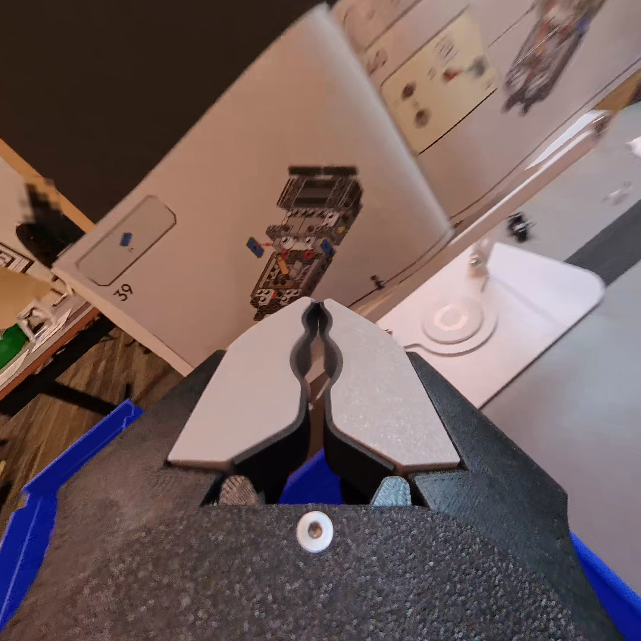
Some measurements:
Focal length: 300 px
Estimate depth: pixel <204, 510>. In cm, please. Digits only.
Answer:
5.1
Compare the depth of pixel <2, 247> and pixel <203, 244>; which is closer to the camera?
Answer:
pixel <203, 244>
Which is farther away in this picture, pixel <638, 89> or pixel <386, 292>?
Answer:
pixel <638, 89>
Tell me which of pixel <328, 197> and pixel <195, 575> sits nearer to the lens.
Answer:
pixel <195, 575>
What is the Euclidean distance between pixel <204, 510> and pixel <386, 292> in cm? Digits only.
Answer:
15.8
